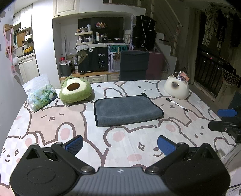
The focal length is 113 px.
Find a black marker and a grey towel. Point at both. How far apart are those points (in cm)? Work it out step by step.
Black marker: pixel (177, 104), depth: about 58.9 cm
Grey towel: pixel (126, 110), depth: about 52.1 cm
Difference in the image plane: about 29.9 cm
Depth difference = 58.9 - 52.1 = 6.8 cm
Distance = sqrt(difference in the image plane^2 + depth difference^2) = sqrt(29.9^2 + 6.8^2) = 30.7 cm
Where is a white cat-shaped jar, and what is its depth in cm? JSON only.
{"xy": [177, 89], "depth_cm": 61.4}
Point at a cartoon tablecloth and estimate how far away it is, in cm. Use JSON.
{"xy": [60, 128], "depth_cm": 43.0}
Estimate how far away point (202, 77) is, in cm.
236.4
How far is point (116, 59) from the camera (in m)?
2.067
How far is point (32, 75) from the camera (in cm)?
177.8
